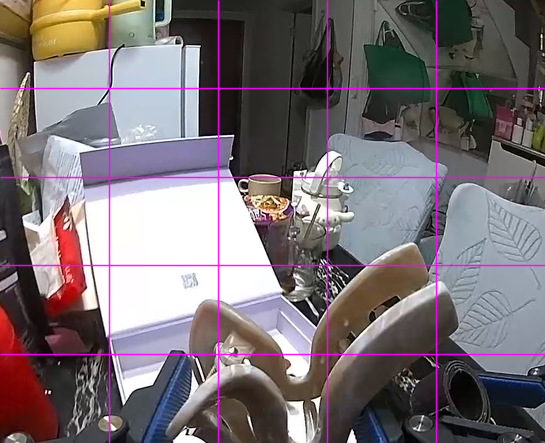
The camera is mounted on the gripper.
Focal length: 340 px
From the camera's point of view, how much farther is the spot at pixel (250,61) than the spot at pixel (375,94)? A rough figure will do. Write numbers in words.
sixty-eight inches
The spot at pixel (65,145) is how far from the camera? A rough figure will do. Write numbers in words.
eighteen inches
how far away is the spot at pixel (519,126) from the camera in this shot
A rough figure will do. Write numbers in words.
fifty-two inches
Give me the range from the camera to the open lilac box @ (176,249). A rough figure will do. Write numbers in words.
sixteen inches
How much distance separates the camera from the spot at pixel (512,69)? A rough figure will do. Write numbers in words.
sixty-two inches
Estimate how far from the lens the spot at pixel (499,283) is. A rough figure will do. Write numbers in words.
nineteen inches
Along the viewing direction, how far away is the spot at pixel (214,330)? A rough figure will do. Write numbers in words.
four inches
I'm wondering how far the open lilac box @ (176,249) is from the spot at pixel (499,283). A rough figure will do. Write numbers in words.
twenty inches
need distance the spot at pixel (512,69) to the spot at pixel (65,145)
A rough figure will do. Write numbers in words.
ninety-two inches
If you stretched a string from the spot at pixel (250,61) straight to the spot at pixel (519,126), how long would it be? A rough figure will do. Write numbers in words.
one hundred eighteen inches
